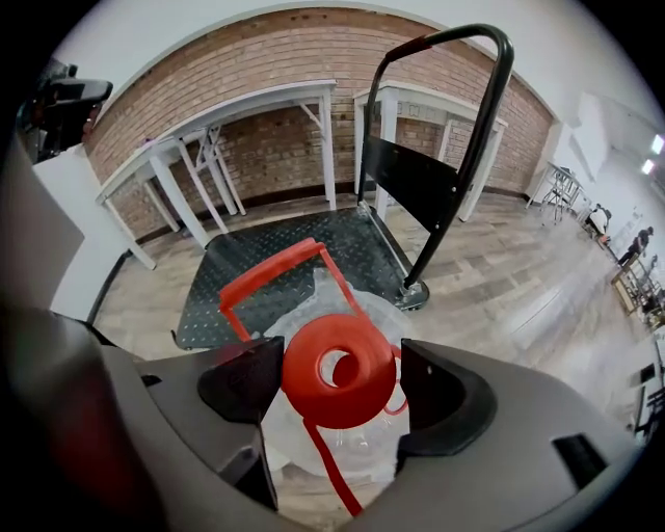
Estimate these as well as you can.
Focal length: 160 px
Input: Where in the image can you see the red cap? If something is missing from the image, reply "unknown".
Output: (365, 393)
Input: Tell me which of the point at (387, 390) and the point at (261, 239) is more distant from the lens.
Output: point at (261, 239)
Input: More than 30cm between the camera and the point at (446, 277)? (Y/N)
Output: Y
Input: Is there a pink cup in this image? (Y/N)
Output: N
